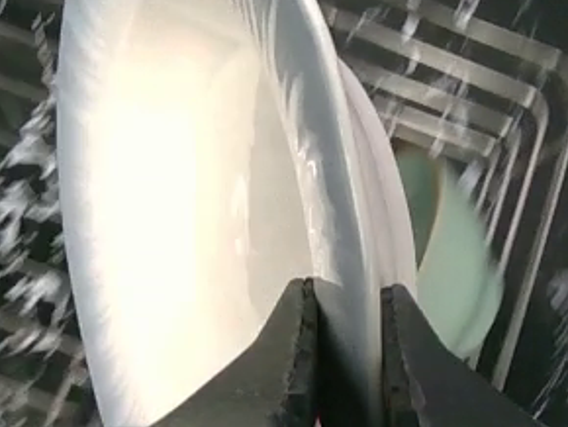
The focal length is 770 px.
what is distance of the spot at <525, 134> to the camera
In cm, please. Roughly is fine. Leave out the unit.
47
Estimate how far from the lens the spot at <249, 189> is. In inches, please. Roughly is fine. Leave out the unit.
8
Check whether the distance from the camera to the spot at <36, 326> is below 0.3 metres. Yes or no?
no
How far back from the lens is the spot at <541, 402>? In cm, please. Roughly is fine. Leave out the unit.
43
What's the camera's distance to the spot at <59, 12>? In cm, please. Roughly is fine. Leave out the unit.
49
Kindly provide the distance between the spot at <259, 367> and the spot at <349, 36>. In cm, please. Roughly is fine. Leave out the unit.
42
